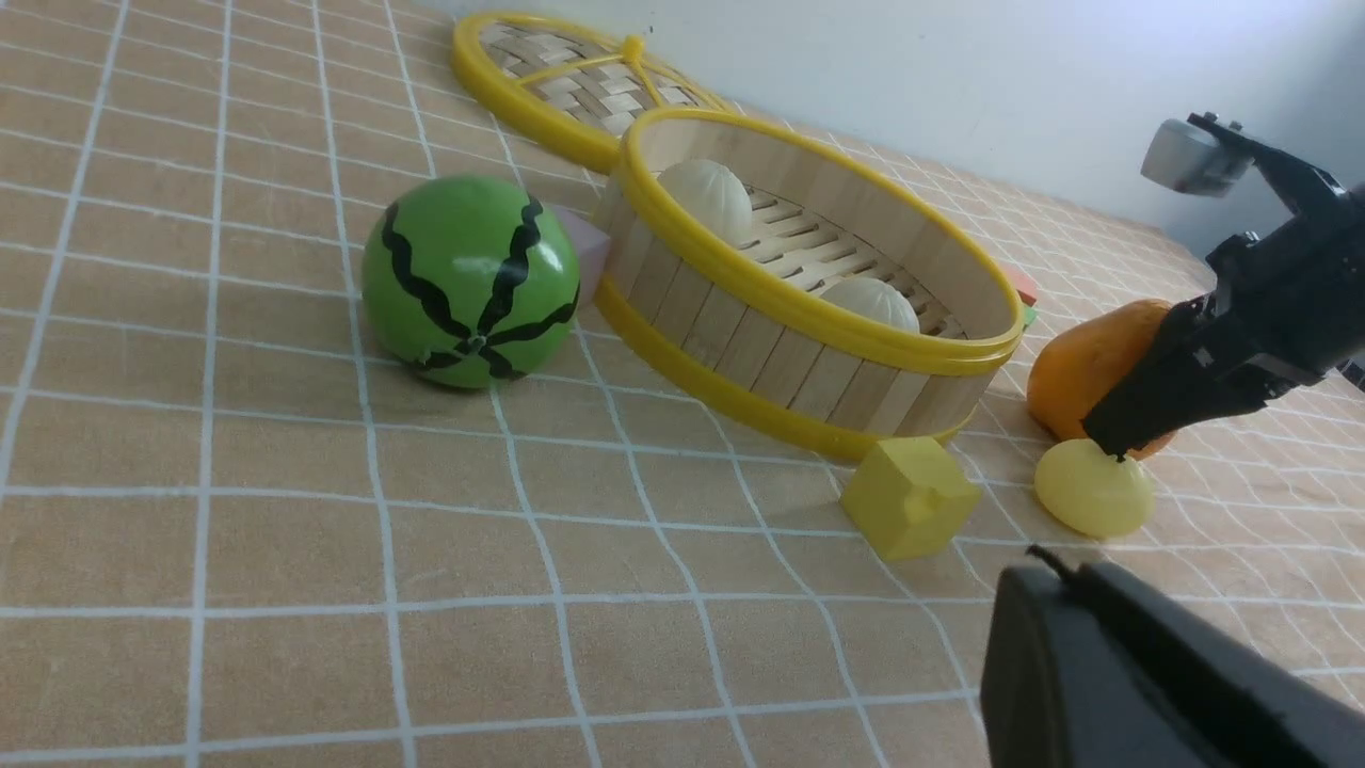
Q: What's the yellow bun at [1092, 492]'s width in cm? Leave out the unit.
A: 3.9
